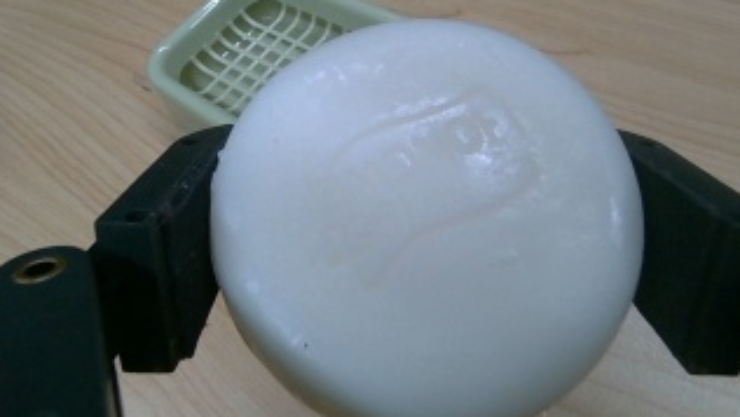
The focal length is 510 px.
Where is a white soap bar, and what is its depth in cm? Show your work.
Location: (427, 214)
Opposite edges: (211, 220), (640, 220)
Span in the image = 640 - 211 = 429 px
True span ≈ 6.3 cm
Distance from the camera = focal length · true span / span in the image = 510 · 6.3 / 429 = 7.5 cm
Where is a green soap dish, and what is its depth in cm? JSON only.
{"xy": [275, 15], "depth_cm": 26.3}
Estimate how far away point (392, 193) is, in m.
0.071
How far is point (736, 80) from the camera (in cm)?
21.3
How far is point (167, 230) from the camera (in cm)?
6.8
